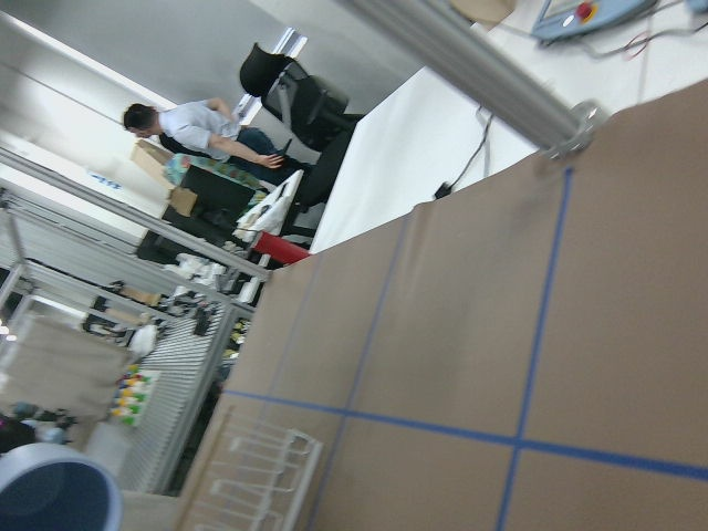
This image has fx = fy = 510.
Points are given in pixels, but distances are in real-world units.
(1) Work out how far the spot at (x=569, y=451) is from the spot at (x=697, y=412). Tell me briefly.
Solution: Somewhere around 12.7 centimetres.
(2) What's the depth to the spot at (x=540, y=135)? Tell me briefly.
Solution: Roughly 66.7 centimetres.
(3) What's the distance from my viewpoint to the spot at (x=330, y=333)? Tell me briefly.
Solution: Approximately 109.9 centimetres.
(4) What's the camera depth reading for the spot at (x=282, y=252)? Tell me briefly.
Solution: About 156.6 centimetres from the camera.
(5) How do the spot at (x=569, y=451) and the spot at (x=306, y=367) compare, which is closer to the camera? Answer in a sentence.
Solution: The spot at (x=569, y=451) is closer to the camera.
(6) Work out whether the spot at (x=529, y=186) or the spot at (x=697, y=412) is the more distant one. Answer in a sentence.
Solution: That would be the spot at (x=529, y=186).
